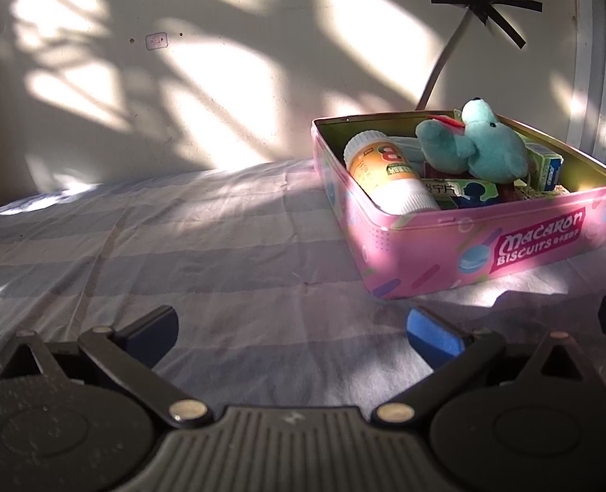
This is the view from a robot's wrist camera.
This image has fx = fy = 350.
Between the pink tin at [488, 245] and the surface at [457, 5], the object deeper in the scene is the surface at [457, 5].
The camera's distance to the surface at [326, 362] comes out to 0.22 m.
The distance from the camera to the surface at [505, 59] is 0.47 m.
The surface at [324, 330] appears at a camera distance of 0.25 m.
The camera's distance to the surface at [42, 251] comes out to 0.36 m.
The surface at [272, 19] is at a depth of 0.43 m.
